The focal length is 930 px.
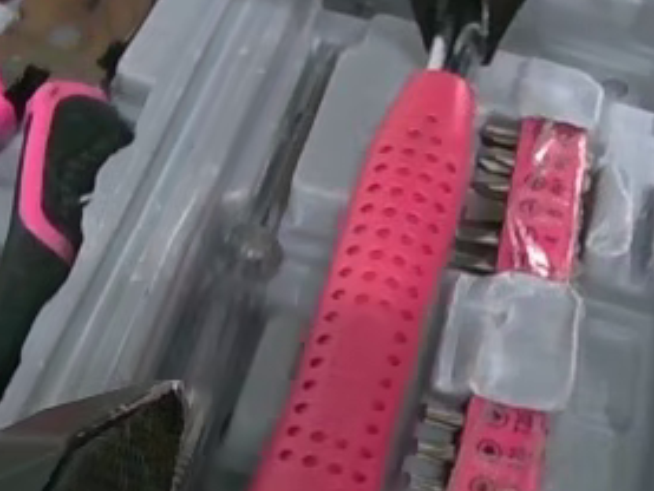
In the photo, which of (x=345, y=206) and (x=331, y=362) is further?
(x=345, y=206)

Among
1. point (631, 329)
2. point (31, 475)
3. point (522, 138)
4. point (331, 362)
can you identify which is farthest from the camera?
point (522, 138)

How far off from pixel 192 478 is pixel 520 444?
0.202ft

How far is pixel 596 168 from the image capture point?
22.1 cm

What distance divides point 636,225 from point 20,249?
135 mm

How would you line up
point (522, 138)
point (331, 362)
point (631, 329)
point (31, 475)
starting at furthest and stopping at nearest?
1. point (522, 138)
2. point (631, 329)
3. point (331, 362)
4. point (31, 475)

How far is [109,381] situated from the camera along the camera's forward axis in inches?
6.70

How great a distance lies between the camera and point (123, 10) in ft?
0.761

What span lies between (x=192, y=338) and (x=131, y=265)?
0.062ft

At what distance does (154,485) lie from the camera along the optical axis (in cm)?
9.1

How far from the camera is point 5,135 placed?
0.211 metres

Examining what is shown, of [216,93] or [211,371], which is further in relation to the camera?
[216,93]

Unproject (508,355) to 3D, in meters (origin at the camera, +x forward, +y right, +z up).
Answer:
(0.183, 0.037, -0.022)

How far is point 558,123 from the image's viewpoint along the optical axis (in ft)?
0.726

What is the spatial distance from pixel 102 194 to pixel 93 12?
5.4 cm

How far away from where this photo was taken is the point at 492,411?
17.5 cm

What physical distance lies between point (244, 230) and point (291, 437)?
0.180 feet

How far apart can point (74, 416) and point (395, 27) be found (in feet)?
0.577

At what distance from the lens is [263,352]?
0.619 ft

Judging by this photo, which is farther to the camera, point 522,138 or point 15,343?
point 522,138

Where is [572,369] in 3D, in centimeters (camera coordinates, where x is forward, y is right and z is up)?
(18.1, 4.9, -2.4)

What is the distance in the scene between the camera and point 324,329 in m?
0.175

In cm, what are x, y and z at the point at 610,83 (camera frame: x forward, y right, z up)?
(24.5, 7.5, 4.3)
